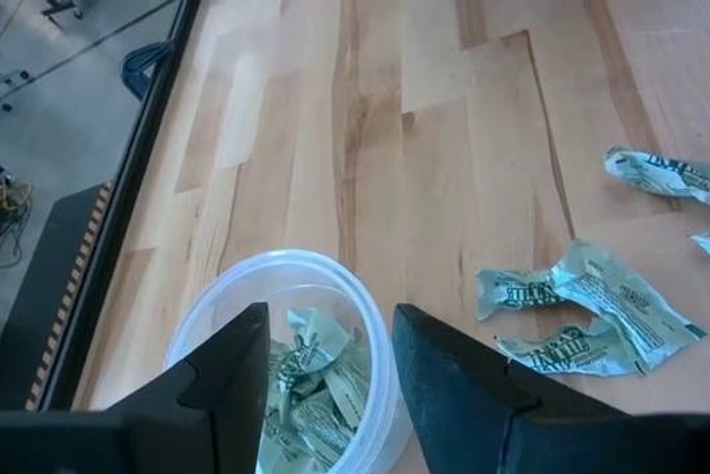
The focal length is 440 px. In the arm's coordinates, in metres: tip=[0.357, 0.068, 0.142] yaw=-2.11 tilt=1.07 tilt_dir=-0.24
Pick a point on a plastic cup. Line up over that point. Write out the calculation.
Plastic cup: at (293, 278)
Spot straight below the gripper: (452, 437)
Error right in the picture ~ -0.039 m
Error up in the picture ~ 0.056 m
Picture right, in the arm's axes = (cos(yaw), sin(yaw)) = (cos(-2.11), sin(-2.11)) = (-0.513, -0.858)
Picture up, in the arm's axes = (-sin(yaw), cos(yaw)) = (0.858, -0.513)
Move = error right * picture right + error up * picture up = -0.039 * (-0.513, -0.858) + 0.056 * (0.858, -0.513) = (0.068, 0.005) m
Goal = tip + move = (0.357, 0.068) + (0.068, 0.005) = (0.425, 0.073) m
Length of the move = sqrt(0.068**2 + 0.005**2) = 0.068 m
Already lined up (within 0.02 m)? 0.068 >= 0.02, so no
